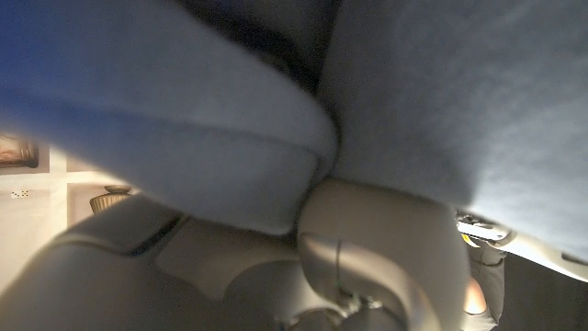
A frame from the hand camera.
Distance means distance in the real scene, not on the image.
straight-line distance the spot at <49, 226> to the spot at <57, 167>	9.0 cm
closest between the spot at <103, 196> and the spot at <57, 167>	the spot at <57, 167>
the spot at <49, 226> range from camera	33.0 cm
